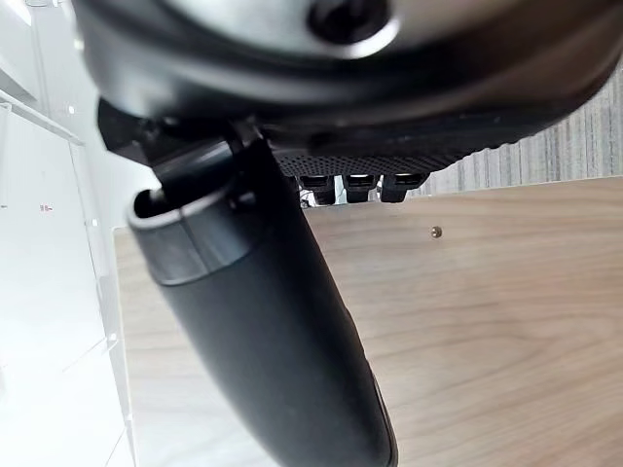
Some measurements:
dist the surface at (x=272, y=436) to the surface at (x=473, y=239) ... 15 cm
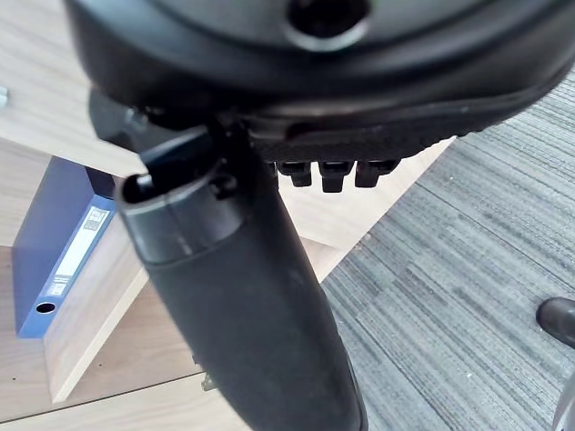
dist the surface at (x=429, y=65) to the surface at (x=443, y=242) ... 61 cm
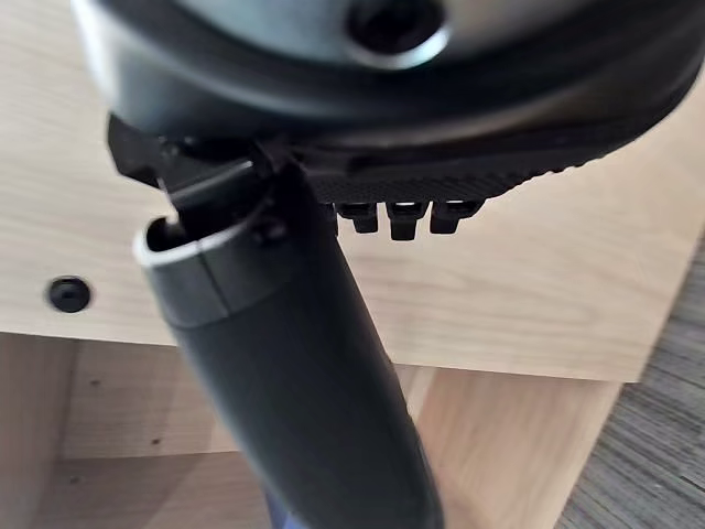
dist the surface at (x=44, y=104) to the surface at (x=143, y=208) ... 8 cm
